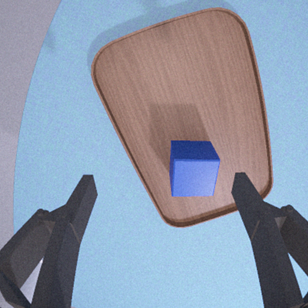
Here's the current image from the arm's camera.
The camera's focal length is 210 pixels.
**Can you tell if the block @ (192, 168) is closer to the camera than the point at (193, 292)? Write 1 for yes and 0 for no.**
1

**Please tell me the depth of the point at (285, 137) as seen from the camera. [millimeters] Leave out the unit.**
224

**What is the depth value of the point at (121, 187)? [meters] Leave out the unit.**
0.260

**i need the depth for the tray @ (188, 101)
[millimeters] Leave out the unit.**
204

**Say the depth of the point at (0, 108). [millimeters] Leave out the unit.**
1146

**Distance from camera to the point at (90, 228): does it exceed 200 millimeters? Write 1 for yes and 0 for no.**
1

